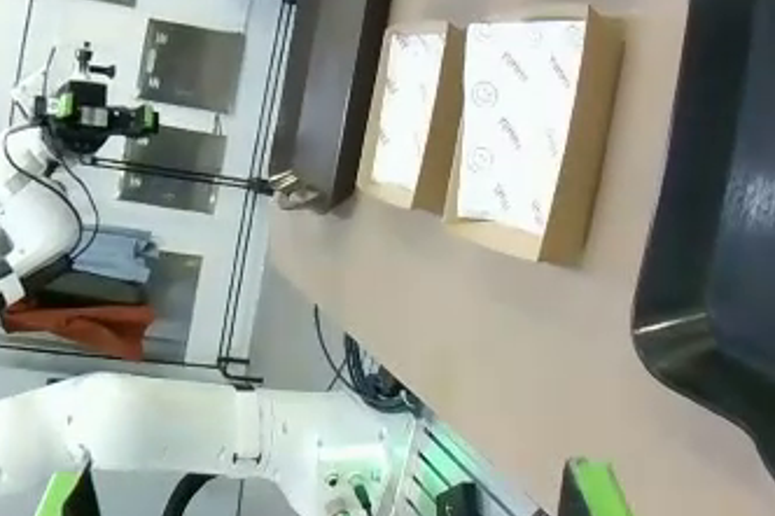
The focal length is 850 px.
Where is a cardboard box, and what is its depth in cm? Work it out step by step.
Location: (419, 82)
Edge pixels: (399, 206), (432, 25)
Apparent size = sqrt((432 - 399)**2 + (206 - 25)**2) = 184 px
True size ~ 14.7 cm
Distance from the camera = focal length * true size / apparent size = 850 * 14.7 / 184 = 67.9 cm
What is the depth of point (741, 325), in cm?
33.1
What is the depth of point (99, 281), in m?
4.201
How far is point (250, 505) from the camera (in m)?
4.238
